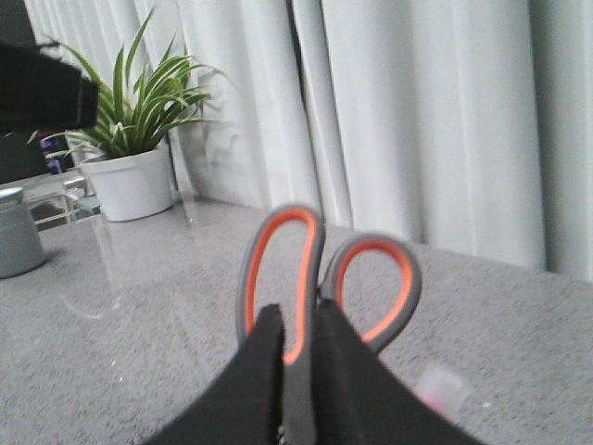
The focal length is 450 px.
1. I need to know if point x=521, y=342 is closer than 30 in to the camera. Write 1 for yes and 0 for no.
1
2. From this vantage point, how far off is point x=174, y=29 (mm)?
933 mm
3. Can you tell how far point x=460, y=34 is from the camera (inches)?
17.5 in
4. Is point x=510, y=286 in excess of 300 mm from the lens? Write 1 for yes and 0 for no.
1
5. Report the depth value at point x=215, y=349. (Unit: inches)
16.3 in
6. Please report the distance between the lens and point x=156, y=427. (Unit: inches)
12.8 in
